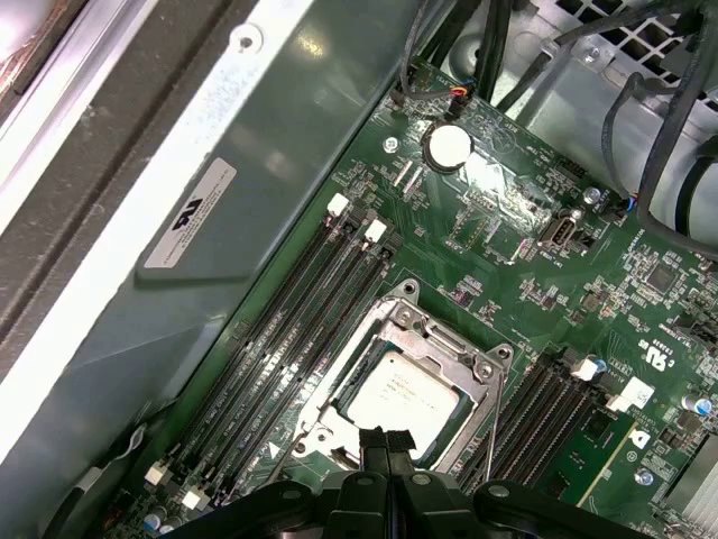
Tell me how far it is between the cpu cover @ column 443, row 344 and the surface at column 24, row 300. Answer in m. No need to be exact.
Best guess: 0.17 m.
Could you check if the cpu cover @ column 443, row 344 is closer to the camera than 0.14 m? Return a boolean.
false
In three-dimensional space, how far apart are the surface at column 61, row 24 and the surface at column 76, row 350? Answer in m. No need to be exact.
Estimated: 0.25 m.
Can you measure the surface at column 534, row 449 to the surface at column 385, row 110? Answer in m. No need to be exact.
Close to 0.18 m.
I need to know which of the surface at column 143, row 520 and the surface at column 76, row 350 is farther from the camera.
The farther one is the surface at column 143, row 520.
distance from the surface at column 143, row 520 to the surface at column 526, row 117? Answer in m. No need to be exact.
Just about 0.28 m.
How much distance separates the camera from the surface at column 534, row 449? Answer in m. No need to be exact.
0.21 m.
